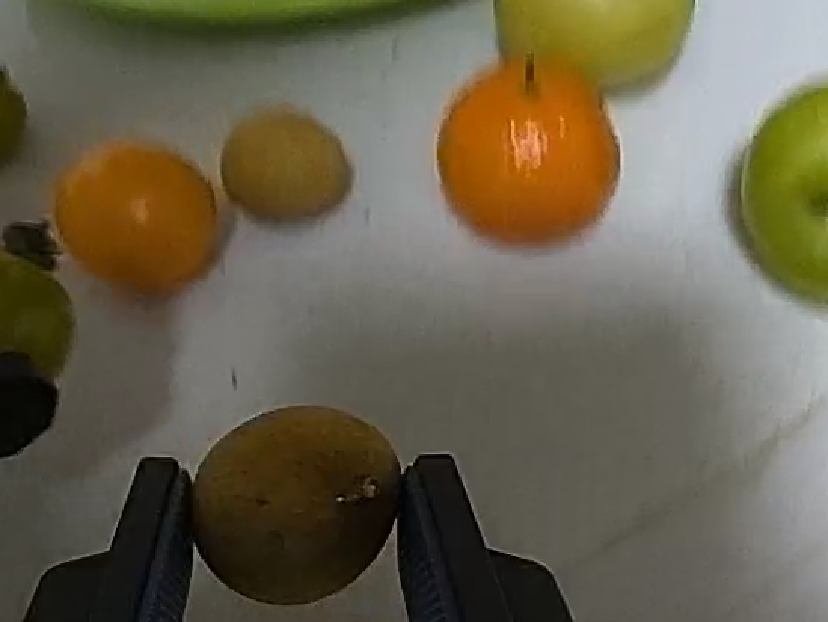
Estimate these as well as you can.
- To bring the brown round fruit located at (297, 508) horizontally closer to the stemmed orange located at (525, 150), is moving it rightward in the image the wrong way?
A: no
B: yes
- A
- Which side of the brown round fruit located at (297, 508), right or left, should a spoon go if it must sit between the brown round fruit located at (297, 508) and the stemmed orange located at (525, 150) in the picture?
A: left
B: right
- B
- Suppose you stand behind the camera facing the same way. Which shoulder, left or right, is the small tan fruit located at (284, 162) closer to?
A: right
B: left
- B
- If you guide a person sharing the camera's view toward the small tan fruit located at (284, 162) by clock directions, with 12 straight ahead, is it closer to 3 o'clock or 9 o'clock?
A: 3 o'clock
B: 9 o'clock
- B
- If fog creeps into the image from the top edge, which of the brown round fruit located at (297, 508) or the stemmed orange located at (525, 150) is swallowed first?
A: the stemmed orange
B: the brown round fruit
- A
